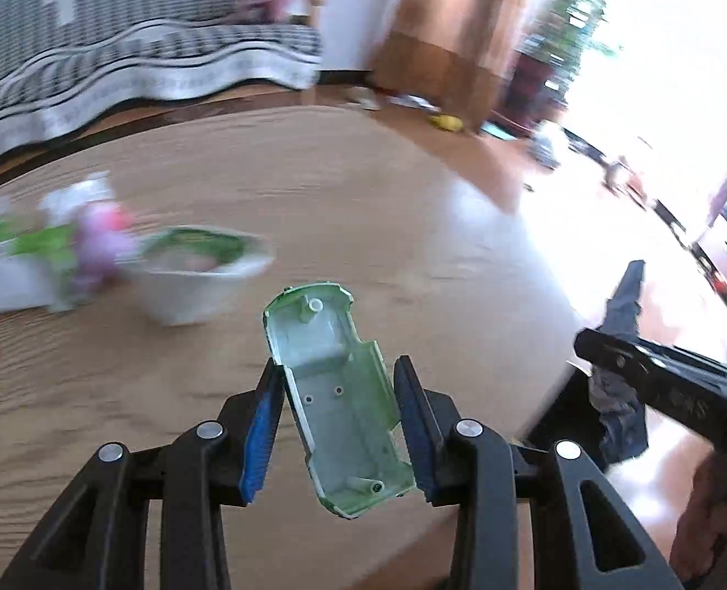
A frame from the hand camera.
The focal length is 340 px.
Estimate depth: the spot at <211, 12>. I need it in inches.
36.3 in.
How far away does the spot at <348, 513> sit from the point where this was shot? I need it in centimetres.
9.5 cm.
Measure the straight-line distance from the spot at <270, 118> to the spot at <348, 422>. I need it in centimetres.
46.4 cm.
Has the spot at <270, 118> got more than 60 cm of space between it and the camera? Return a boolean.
False
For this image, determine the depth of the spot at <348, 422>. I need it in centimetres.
10.9 cm.
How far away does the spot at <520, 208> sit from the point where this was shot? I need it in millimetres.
1313 mm.
